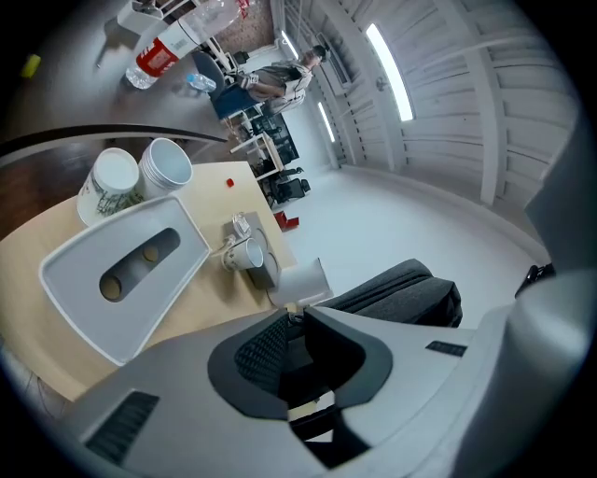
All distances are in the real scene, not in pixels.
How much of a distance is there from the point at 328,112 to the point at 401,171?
10.686 feet

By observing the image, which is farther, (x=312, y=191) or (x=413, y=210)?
(x=312, y=191)

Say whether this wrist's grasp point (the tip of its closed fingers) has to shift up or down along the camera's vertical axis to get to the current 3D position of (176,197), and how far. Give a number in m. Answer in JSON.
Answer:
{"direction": "up", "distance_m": 0.111}

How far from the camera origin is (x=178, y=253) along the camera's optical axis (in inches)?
6.38

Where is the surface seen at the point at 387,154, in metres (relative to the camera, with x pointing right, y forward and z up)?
(1.702, 2.120, 1.460)

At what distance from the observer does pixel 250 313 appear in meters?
0.355

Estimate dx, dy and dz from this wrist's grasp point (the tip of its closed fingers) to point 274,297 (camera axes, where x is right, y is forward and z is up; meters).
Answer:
(-0.083, 0.378, -0.181)

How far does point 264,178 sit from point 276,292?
3.233m

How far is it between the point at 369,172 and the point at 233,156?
303.3 centimetres

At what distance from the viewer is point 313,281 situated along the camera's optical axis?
467 mm

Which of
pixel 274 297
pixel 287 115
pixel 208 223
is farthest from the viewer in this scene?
pixel 287 115

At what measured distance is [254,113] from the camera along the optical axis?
11.685 feet

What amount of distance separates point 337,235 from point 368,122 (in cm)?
312.2

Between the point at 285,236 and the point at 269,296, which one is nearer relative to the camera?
the point at 269,296

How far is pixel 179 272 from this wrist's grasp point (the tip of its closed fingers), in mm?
169

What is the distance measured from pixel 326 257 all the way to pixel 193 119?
4.311 feet

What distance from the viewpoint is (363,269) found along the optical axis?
1031mm

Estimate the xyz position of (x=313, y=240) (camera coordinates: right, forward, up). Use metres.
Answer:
(0.216, 1.613, -0.078)

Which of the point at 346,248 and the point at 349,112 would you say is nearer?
the point at 346,248

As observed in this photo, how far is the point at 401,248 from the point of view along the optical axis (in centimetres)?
102.4

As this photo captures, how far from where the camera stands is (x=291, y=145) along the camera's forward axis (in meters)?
4.300

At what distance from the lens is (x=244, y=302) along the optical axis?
351mm

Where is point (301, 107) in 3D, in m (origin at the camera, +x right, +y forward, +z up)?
(0.218, 3.718, 4.146)

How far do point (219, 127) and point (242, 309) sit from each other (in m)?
0.770

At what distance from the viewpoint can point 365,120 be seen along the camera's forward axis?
2.692 metres

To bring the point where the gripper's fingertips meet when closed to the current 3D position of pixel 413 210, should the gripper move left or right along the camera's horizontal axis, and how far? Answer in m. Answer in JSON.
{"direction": "right", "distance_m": 1.367}

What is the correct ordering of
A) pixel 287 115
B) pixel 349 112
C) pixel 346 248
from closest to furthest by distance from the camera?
pixel 346 248
pixel 349 112
pixel 287 115
